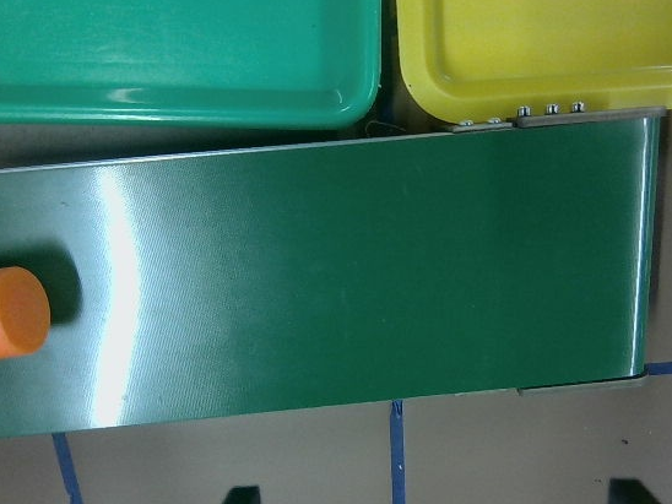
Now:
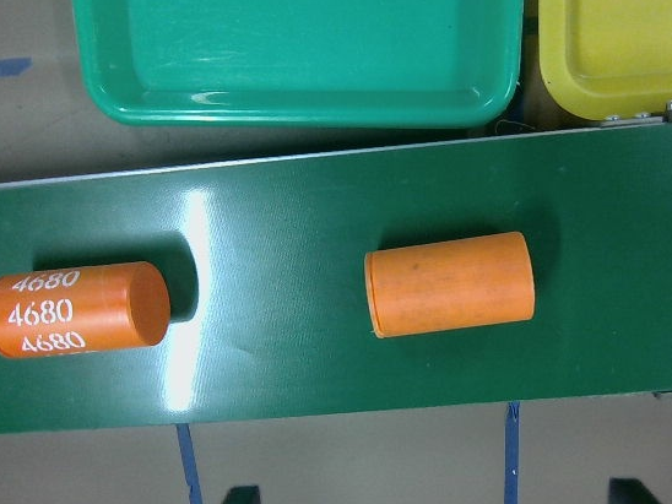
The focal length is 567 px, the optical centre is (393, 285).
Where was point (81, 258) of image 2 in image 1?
out of view
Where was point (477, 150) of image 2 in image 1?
[332, 153]
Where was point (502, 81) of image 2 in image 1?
[363, 83]
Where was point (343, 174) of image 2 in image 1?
[198, 177]
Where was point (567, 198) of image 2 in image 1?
[423, 200]
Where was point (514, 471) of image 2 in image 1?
[400, 466]
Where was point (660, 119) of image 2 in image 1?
[510, 125]
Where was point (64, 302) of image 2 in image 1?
out of view
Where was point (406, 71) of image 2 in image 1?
[272, 71]
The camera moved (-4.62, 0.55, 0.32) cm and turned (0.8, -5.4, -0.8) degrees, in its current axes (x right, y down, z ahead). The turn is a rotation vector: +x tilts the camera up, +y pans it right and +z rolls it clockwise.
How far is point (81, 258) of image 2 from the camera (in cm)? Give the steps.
In image 1: out of view, so can't triangulate
Depth ≈ 31.7 cm
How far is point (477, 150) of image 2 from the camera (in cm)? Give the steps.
In image 1: (332, 153)
Lens distortion: small
Without the rotation = (332, 153) rotated by (-0.8, 5.4, 0.8) degrees = (388, 162)
Shift in x = 388 − 477 = -89 px
Pixels from centre = 388 − 393 = -5 px
Depth = (focal length × move right − pixels from centre × move ahead) / shift = (567 × (-4.62) − (-5) × 0.32) / (-89) = (-2619.54 − (-1.6)) / (-89) = -2617.94 / (-89) = 29.4 cm
